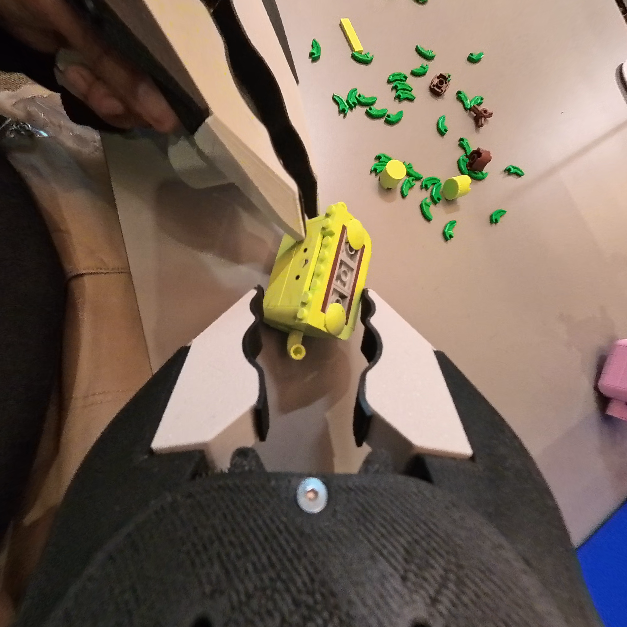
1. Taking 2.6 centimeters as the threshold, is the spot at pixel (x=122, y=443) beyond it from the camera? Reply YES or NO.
YES
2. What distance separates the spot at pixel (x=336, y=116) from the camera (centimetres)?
Somewhere near 20.7 centimeters.
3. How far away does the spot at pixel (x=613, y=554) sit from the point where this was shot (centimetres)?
Somewhere near 16.9 centimeters.
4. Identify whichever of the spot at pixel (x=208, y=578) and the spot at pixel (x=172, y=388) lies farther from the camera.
The spot at pixel (x=172, y=388) is the farther one.
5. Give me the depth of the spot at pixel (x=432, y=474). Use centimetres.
The camera is 5.7 centimeters from the spot at pixel (x=432, y=474).
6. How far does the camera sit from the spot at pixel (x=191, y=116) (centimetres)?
9.5 centimeters or so.
